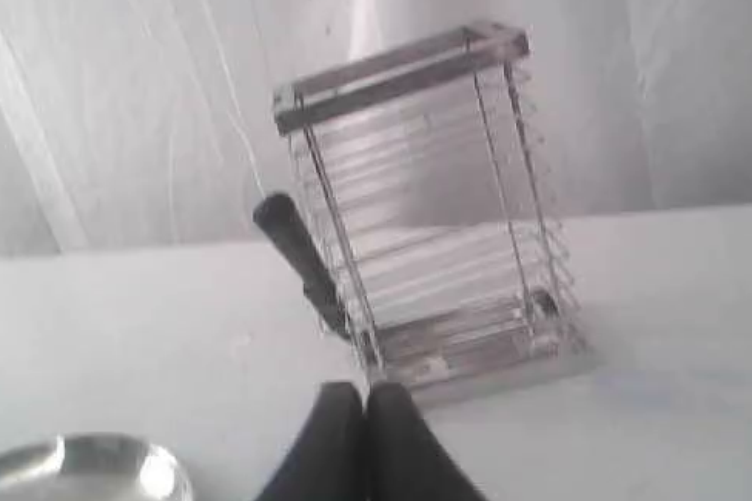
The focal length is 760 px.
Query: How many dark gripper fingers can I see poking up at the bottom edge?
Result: There are two dark gripper fingers.
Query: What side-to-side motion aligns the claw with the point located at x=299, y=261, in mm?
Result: 28 millimeters to the left
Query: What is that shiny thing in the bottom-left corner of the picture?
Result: It is a round, shiny metal dish, only partly in view.
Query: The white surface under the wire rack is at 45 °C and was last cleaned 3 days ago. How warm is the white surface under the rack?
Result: 45 °C
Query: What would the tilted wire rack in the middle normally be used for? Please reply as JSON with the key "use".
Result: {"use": "holding or storing items"}
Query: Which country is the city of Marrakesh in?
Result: Morocco
